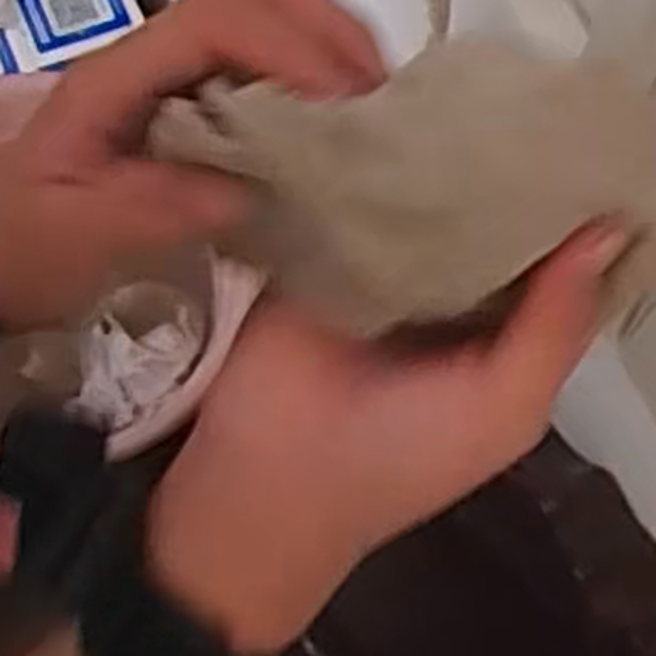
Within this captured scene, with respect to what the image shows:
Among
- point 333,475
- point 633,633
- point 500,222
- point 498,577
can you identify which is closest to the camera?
point 500,222

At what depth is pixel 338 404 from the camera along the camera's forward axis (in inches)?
13.33

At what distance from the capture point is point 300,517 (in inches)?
13.48

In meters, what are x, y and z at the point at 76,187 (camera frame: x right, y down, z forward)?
(-0.069, -0.039, 0.349)

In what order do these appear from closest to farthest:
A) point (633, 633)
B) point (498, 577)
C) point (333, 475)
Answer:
point (333, 475), point (633, 633), point (498, 577)

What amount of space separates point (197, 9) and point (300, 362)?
4.02 inches

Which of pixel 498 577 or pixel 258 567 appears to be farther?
pixel 498 577

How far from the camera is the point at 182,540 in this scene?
1.141 ft

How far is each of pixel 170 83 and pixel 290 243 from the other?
5.4cm

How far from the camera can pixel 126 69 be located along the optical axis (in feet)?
1.136

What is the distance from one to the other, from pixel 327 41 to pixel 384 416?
0.102 m

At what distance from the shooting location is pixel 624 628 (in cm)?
57.6

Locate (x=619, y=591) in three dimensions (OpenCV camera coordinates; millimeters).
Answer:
(134, 121, 580)

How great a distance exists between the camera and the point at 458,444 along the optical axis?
0.332 m

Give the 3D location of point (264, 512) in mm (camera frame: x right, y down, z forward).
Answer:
(-17, 50, 343)

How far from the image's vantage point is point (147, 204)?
0.344m

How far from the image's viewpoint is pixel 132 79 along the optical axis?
13.58 inches

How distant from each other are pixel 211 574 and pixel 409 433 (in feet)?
0.223

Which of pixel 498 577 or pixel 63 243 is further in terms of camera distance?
pixel 498 577

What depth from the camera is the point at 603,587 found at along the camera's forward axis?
0.584 meters

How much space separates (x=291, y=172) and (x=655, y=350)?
7.50 inches

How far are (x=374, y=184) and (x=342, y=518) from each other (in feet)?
0.307

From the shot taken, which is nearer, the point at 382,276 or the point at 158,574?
the point at 382,276
